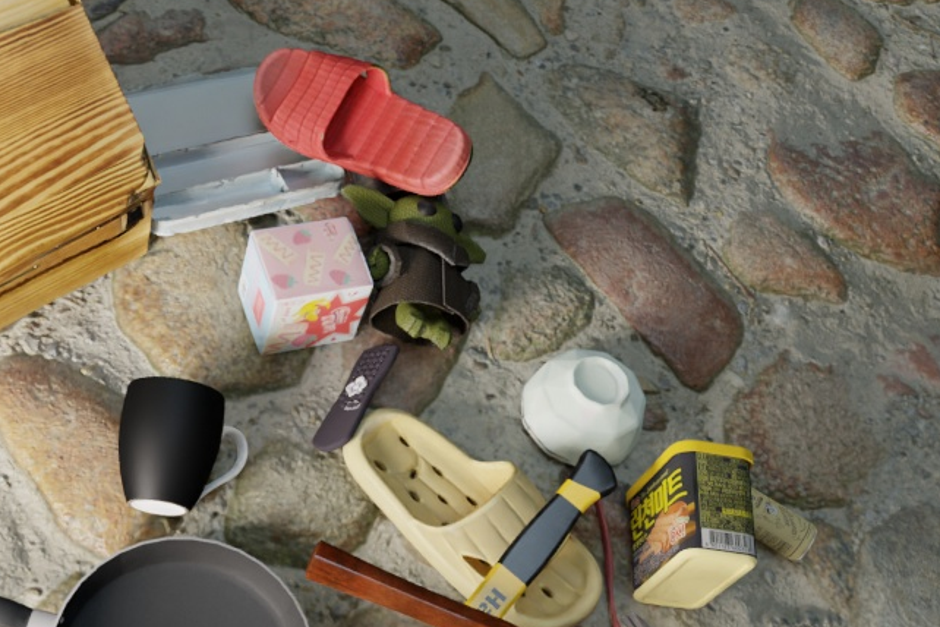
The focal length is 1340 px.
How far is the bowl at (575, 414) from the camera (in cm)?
123.0
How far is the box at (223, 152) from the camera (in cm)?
131.8
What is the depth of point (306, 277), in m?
1.17
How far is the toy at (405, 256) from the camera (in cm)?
124.5
